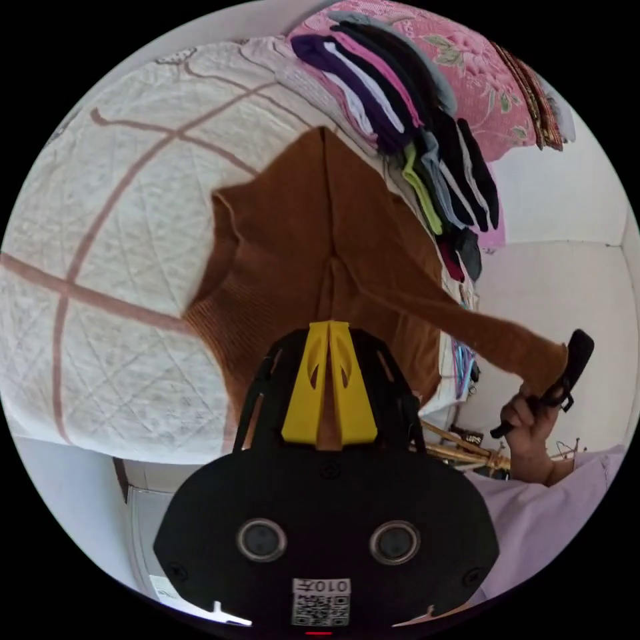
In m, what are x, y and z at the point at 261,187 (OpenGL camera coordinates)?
(-0.086, 0.198, -0.212)

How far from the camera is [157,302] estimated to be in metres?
0.151

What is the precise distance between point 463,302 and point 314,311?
4.534 feet

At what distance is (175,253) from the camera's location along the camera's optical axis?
161mm

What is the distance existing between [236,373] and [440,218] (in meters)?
0.873

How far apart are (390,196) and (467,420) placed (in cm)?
227.8

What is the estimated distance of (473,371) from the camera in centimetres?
155.3

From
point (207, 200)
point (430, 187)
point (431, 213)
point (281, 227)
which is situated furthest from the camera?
point (431, 213)

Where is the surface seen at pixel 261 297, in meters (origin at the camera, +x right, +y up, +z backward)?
(-0.076, 0.038, -0.222)

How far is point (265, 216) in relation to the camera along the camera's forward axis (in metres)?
0.220

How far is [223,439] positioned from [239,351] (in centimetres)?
11.7

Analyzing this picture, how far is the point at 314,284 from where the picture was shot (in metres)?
0.275

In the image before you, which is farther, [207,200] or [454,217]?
[454,217]

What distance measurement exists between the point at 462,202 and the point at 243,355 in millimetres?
791

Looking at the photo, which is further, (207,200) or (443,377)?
(443,377)

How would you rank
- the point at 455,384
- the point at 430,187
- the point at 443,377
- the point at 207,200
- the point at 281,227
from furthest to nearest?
1. the point at 455,384
2. the point at 443,377
3. the point at 430,187
4. the point at 281,227
5. the point at 207,200

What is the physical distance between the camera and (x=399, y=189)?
0.539 metres

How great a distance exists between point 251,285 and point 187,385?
13.8 cm

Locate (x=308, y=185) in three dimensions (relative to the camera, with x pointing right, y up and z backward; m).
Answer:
(-0.024, 0.238, -0.261)

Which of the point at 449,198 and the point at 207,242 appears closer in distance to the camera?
the point at 207,242

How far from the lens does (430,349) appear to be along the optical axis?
24.30 inches

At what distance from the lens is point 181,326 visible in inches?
6.65

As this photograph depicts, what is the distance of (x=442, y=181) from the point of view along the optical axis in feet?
1.372
